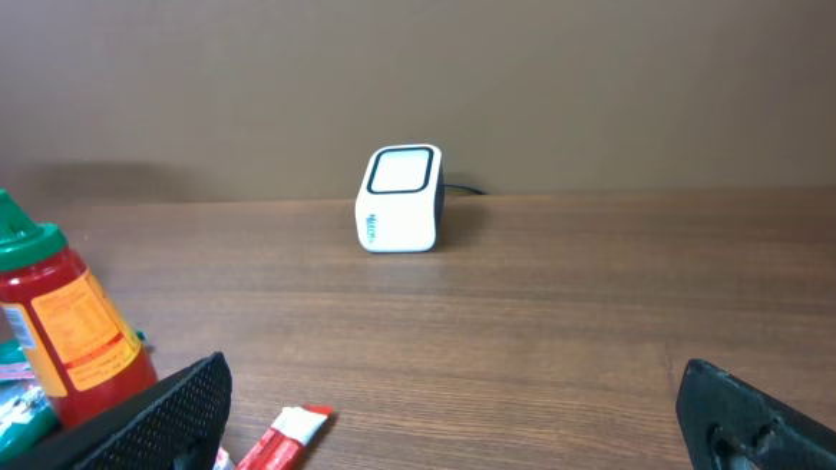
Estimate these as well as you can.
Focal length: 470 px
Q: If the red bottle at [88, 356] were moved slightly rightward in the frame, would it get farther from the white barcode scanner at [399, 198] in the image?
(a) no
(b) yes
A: a
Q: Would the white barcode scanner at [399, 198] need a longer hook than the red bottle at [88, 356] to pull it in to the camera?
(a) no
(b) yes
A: b
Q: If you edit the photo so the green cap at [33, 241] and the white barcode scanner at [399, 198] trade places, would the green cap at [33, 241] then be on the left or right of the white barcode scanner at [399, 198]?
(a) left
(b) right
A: b
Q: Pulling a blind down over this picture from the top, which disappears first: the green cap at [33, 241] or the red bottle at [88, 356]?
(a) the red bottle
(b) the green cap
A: b
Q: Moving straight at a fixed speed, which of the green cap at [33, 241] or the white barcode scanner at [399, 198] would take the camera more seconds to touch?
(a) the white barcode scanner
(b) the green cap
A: a
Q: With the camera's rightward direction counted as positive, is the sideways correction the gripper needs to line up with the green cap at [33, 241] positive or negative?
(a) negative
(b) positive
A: a
